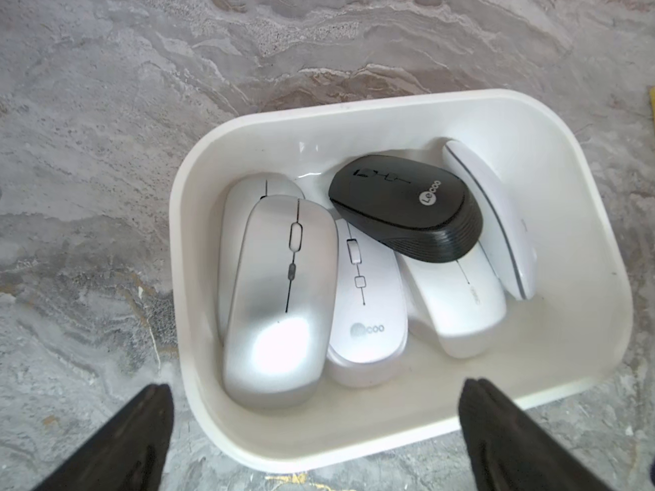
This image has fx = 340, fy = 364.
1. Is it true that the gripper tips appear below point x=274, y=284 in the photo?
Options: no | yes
yes
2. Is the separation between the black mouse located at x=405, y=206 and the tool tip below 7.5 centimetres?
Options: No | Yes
No
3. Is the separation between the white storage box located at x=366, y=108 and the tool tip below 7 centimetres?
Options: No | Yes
No
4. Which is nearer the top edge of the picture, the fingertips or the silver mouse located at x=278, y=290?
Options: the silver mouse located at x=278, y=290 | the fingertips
the silver mouse located at x=278, y=290
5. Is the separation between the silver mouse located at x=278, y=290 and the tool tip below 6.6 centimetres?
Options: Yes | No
No
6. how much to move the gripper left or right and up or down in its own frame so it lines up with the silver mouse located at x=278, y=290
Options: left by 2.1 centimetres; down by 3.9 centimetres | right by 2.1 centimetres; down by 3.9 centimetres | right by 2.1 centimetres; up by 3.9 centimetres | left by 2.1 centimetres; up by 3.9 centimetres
left by 2.1 centimetres; down by 3.9 centimetres
